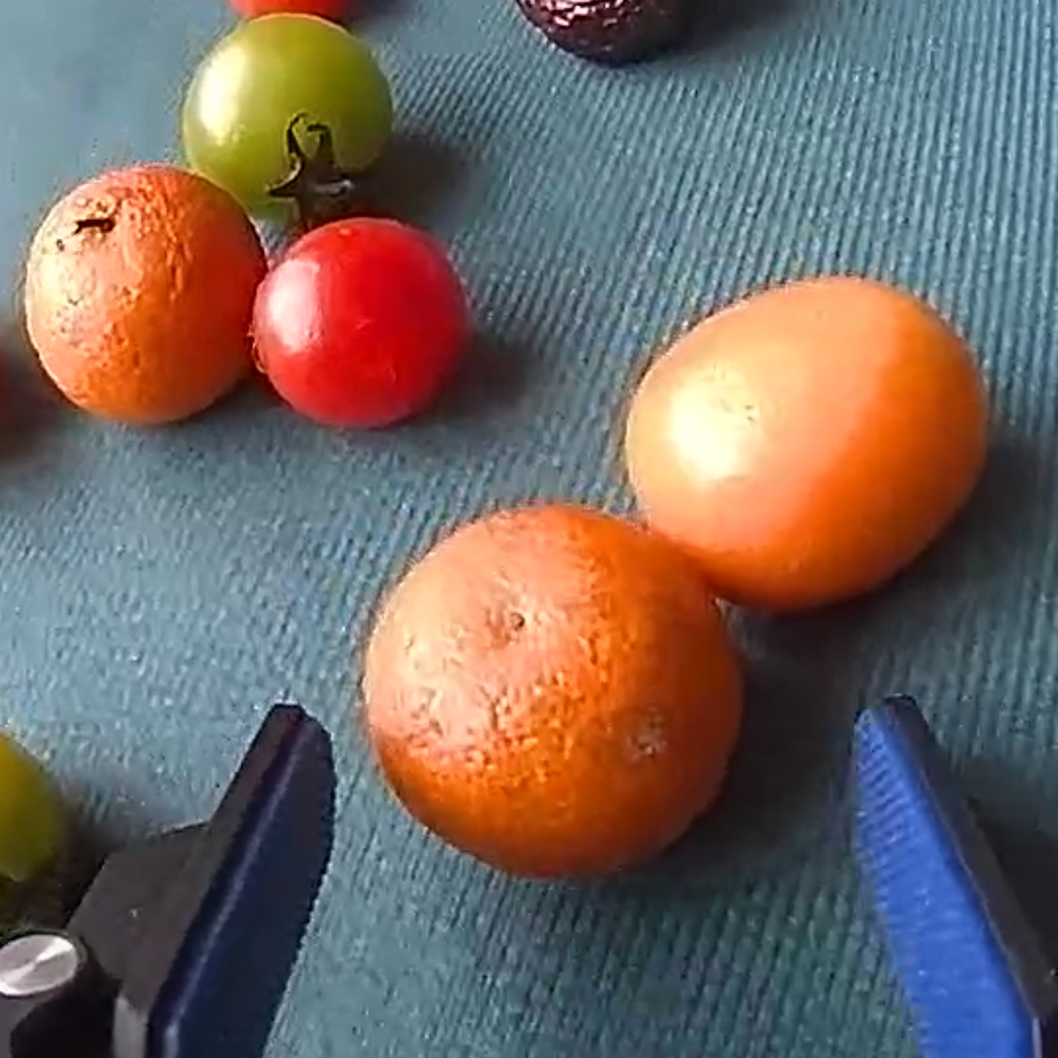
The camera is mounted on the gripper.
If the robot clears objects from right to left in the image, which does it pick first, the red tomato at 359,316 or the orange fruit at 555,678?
the orange fruit
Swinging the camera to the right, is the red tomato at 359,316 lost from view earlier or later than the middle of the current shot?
earlier
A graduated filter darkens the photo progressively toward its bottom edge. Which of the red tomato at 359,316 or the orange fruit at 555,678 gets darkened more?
the orange fruit
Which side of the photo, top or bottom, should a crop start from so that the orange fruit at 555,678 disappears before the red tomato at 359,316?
bottom
